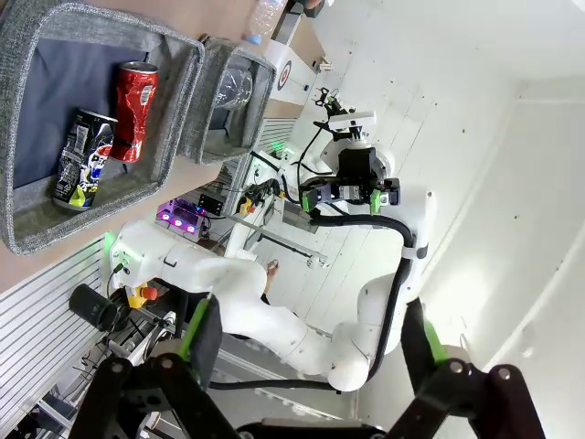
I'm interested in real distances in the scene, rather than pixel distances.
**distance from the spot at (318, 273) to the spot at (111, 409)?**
4008 mm.

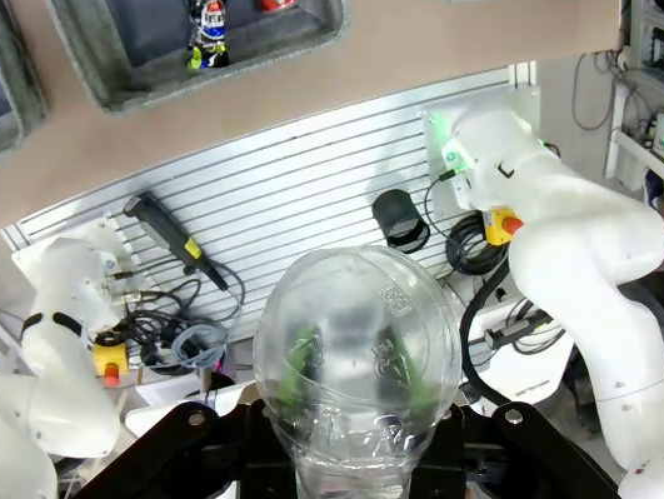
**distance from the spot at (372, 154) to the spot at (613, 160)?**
1620 mm.

